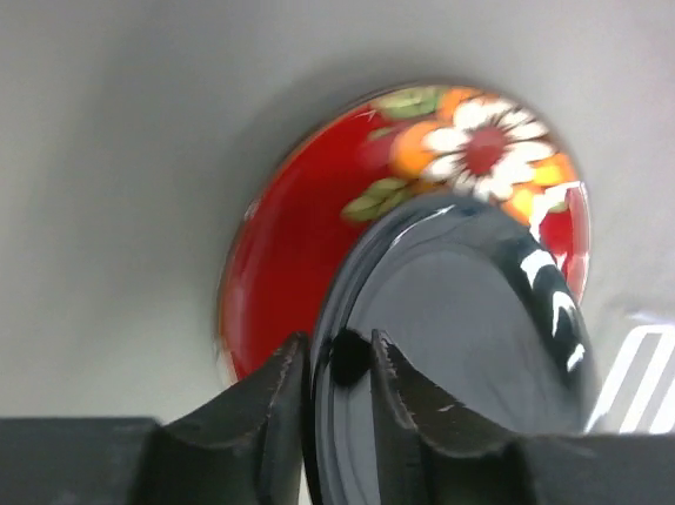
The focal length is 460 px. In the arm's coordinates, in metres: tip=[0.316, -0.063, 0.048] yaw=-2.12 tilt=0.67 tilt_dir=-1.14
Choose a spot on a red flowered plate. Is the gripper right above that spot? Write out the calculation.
Red flowered plate: at (421, 140)
Going straight down, the gripper lands at: (338, 341)
Error right in the picture ≈ 0.037 m
Error up in the picture ≈ 0.062 m
Picture right, in the arm's axes = (cos(yaw), sin(yaw)) = (cos(-2.12), sin(-2.12)) = (-0.522, -0.853)
Picture up, in the arm's axes = (-sin(yaw), cos(yaw)) = (0.853, -0.522)
Move = error right × picture right + error up × picture up = 0.037 × (-0.522, -0.853) + 0.062 × (0.853, -0.522) = (0.034, -0.064) m
New position = tip + move = (0.316, -0.063) + (0.034, -0.064) = (0.350, -0.127) m
Distance to move = √(0.034² + (-0.064)²) = 0.072 m
Lined up (within 0.02 m)? 0.072 ≥ 0.02, so no
